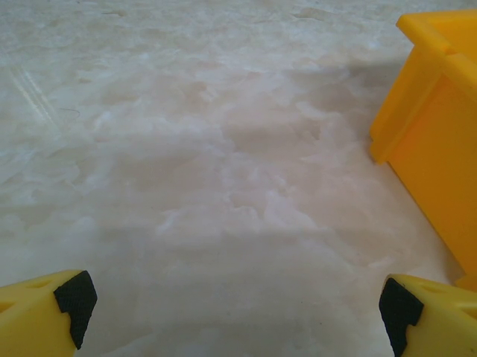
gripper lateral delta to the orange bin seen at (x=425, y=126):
Right 4 in.
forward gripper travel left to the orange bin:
3 in.
